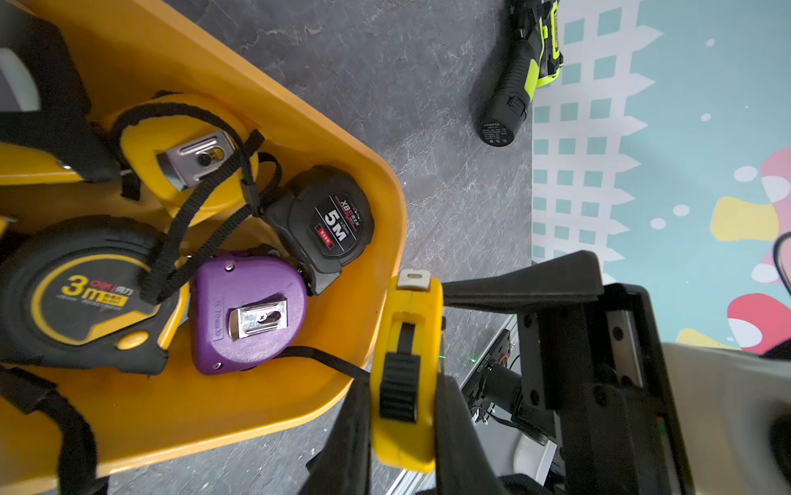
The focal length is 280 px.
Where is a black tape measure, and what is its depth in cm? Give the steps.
Location: (75, 317)
Opposite edges: (87, 368), (99, 216)
Apparent size = √((99 - 87)² + (368 - 216)²) = 152 px
True size ≈ 6.2 cm
Distance = focal length × true size / apparent size = 280 × 6.2 / 152 = 11.4 cm
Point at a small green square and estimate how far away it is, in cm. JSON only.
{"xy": [569, 109], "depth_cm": 51.1}
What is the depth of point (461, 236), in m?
0.389
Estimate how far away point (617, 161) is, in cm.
49.1
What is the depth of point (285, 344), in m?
0.188
